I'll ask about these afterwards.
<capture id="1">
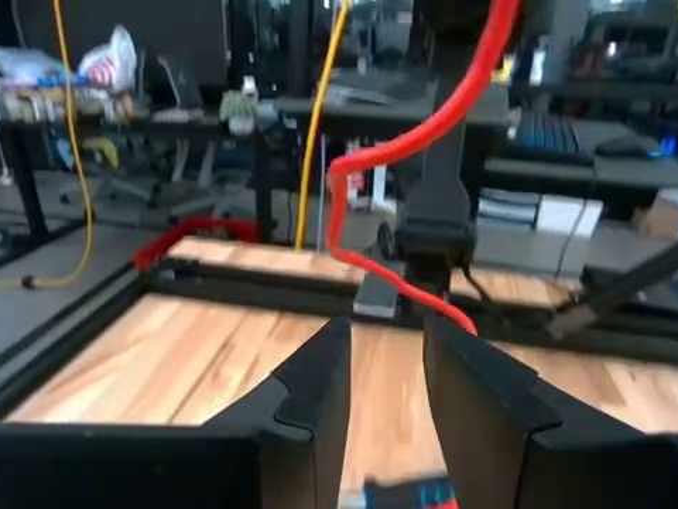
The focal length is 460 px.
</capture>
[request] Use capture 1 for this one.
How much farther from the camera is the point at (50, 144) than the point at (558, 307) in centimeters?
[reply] about 279cm
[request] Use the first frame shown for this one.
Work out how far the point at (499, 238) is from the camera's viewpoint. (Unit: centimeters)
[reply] about 288cm
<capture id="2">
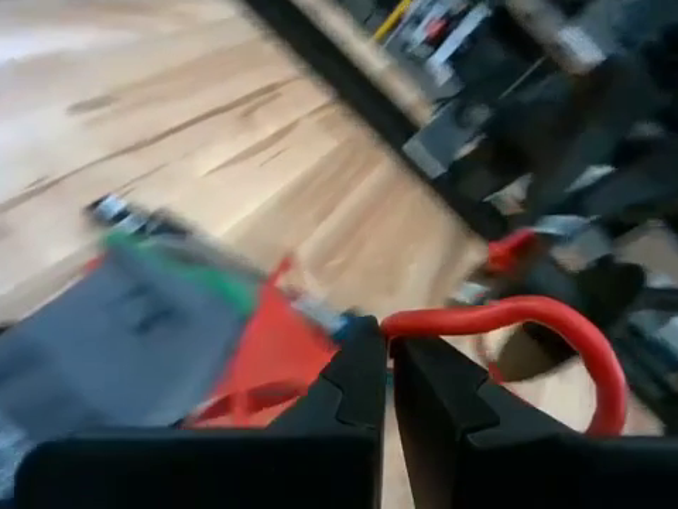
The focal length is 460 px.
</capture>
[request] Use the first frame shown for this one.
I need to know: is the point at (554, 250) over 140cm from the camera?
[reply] yes
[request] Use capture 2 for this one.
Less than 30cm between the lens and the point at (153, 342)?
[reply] yes
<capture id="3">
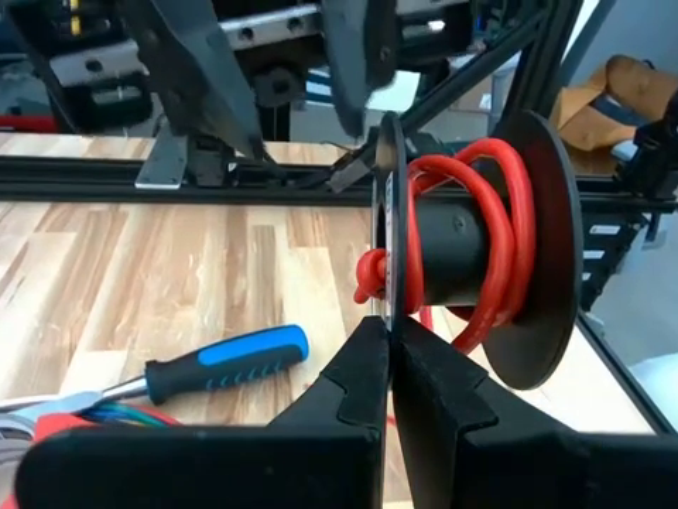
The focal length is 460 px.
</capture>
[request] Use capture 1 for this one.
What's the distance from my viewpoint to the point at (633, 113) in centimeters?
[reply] about 316cm
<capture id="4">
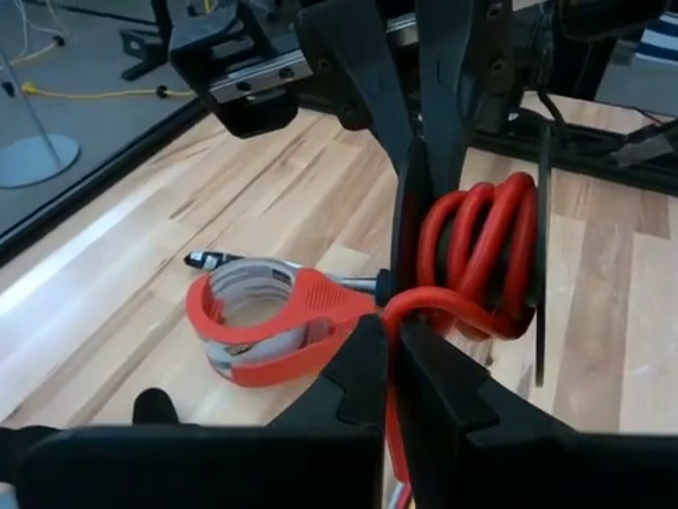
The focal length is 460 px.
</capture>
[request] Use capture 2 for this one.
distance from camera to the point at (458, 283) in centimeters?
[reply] about 46cm
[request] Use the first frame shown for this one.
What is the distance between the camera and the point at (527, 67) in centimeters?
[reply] about 310cm
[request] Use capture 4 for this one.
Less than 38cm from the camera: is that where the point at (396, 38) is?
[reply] yes
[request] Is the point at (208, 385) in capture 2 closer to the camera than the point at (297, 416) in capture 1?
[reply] no
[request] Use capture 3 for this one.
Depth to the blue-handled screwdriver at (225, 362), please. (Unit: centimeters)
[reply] about 33cm
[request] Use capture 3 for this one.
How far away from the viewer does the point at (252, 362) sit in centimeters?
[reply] about 34cm
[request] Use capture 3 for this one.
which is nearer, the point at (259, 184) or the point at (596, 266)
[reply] the point at (259, 184)
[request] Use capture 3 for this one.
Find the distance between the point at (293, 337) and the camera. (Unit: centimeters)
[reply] about 35cm
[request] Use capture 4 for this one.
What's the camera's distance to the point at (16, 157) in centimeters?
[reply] about 203cm
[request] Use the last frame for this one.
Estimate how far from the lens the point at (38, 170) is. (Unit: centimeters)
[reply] about 195cm
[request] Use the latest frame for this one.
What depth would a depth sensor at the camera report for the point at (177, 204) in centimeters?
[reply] about 50cm
